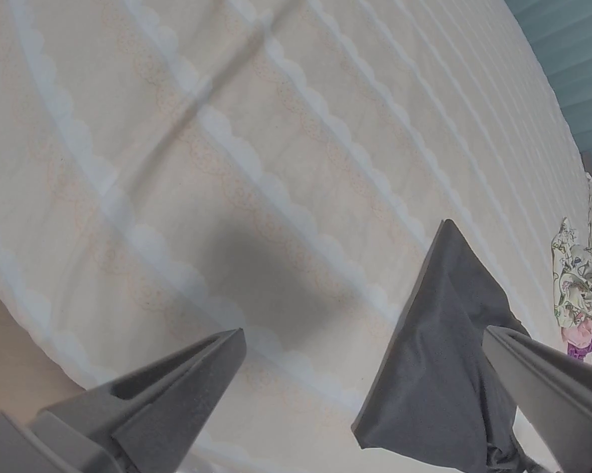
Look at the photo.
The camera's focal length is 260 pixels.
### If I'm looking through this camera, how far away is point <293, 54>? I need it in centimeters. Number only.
18.2

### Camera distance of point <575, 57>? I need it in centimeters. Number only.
61.3

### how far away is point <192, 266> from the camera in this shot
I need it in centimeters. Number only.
14.9

